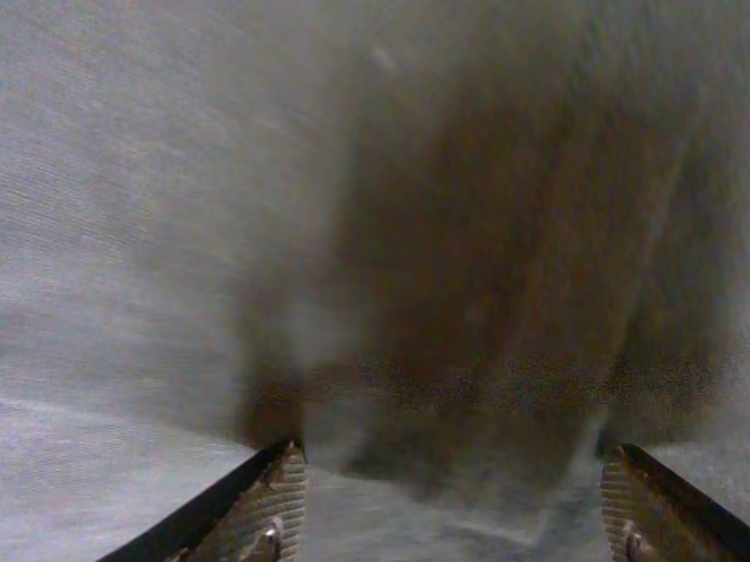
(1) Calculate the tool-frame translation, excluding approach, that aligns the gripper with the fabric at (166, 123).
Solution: It's 47 millimeters to the left and 60 millimeters up.
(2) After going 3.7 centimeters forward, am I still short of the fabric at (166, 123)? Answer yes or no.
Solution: no
